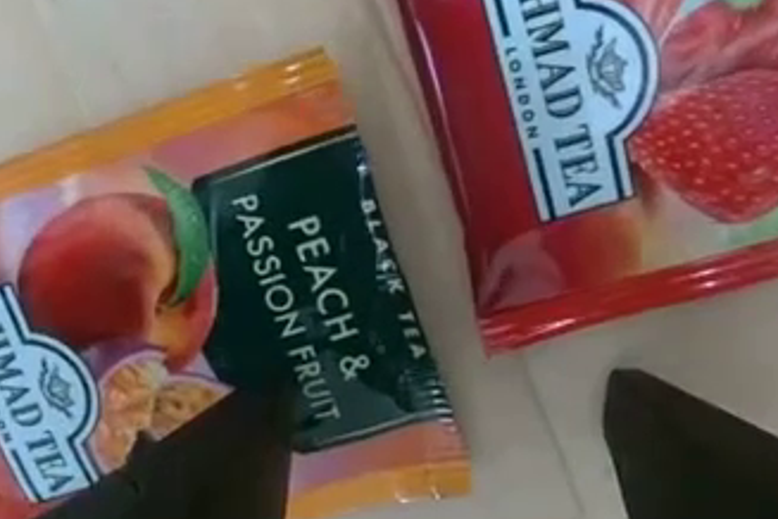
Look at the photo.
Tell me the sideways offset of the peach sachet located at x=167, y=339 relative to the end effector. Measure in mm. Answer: 39 mm to the left
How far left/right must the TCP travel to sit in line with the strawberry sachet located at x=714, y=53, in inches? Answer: 1.1 in to the right
